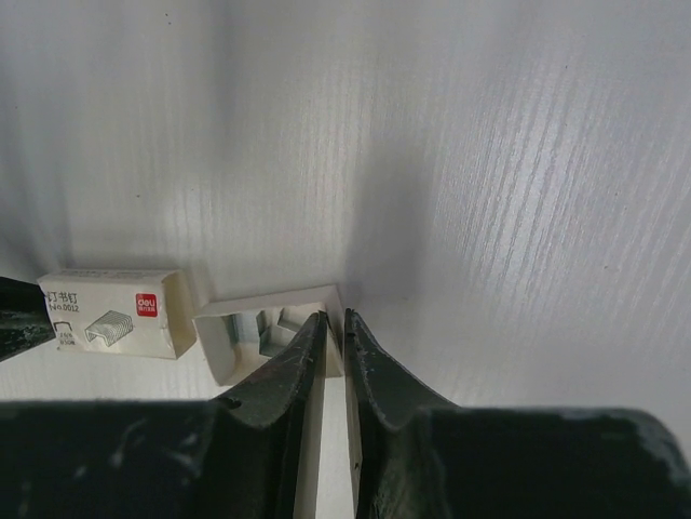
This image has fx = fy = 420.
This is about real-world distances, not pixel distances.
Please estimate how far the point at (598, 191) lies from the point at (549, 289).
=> 34 mm
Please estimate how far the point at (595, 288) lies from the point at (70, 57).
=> 191 mm
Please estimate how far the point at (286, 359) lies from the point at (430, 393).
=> 35 mm
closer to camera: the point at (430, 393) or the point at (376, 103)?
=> The point at (430, 393)
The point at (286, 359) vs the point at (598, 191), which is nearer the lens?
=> The point at (286, 359)
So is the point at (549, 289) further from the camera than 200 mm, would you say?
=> Nope
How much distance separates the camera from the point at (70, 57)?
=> 141 mm
